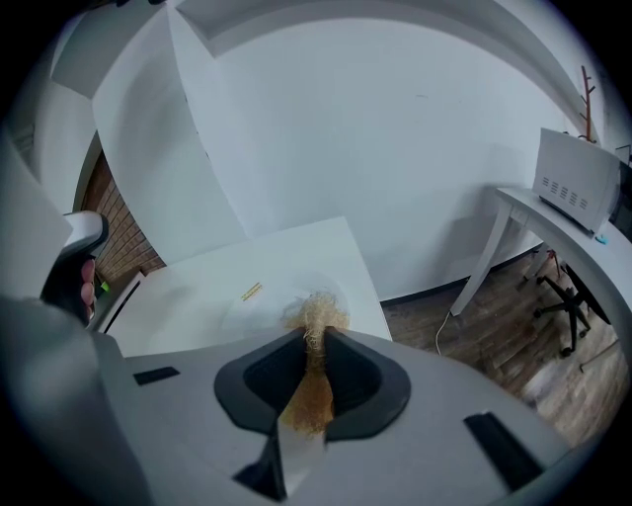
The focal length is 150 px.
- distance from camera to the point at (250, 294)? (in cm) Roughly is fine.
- It's 21 centimeters away.
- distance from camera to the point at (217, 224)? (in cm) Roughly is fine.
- It's 32 centimeters away.
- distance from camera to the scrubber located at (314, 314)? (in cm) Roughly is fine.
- It's 11 centimeters away.
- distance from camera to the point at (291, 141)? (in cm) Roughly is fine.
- It's 36 centimeters away.
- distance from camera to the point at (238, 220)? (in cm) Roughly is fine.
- It's 32 centimeters away.
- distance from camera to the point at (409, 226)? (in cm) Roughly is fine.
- It's 53 centimeters away.
